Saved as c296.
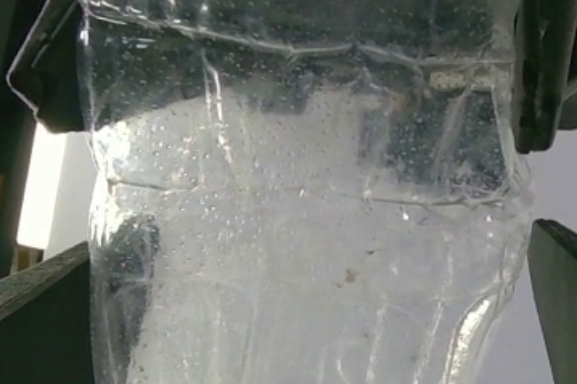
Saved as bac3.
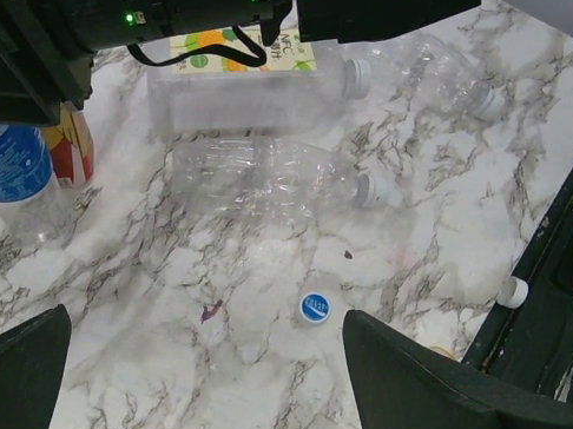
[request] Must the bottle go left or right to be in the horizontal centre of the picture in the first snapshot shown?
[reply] left
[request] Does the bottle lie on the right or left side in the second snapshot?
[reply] left
